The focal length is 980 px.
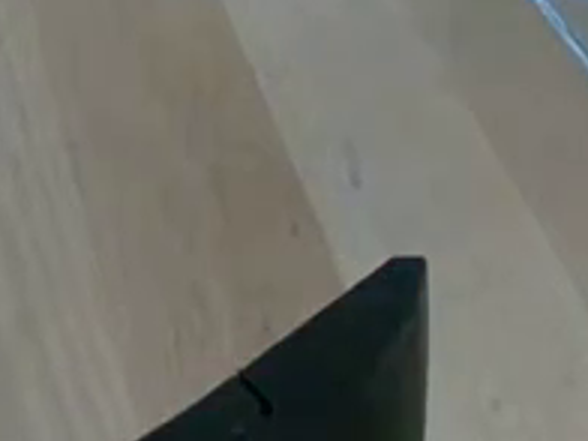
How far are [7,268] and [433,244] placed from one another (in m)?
0.092

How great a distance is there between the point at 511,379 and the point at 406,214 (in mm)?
46

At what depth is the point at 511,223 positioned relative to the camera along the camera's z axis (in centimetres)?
21.9

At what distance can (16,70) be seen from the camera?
0.256m

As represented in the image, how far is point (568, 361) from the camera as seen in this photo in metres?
0.199

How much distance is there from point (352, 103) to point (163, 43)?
5.3cm

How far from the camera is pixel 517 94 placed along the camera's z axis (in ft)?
0.783

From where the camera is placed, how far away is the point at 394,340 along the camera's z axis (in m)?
0.083

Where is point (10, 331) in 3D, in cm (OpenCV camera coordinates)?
(-5.7, 2.2, 21.7)

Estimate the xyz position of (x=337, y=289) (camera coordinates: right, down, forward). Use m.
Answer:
(0.010, 0.015, 0.214)

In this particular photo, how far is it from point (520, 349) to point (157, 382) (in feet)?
0.244

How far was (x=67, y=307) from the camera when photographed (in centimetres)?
21.8

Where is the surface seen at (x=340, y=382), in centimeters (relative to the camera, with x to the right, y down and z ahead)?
(0.4, 1.2, 7.5)

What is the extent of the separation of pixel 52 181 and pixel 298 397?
0.572 feet

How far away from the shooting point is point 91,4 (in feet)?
0.879

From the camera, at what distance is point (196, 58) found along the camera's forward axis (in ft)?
0.834

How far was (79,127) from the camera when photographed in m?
0.245
